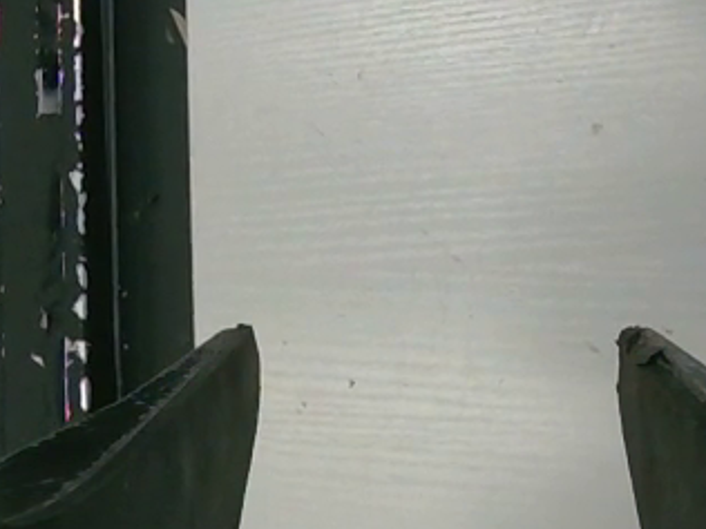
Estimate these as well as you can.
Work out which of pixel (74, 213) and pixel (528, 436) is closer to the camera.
pixel (528, 436)
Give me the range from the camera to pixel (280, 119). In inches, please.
12.6 inches
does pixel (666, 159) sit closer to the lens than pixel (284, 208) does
yes
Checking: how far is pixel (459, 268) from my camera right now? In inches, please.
11.7 inches
